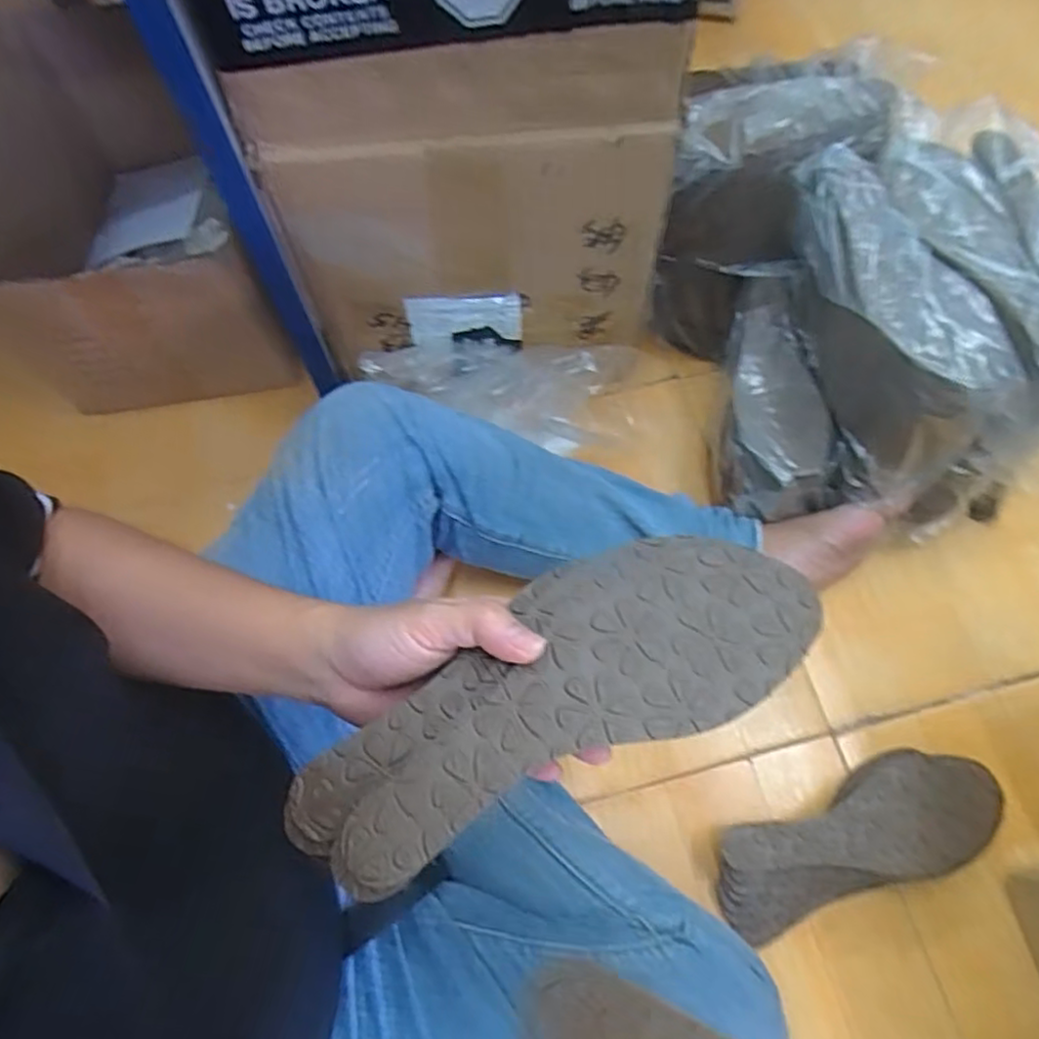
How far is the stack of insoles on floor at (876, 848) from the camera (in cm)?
56.1
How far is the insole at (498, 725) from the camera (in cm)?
29.7
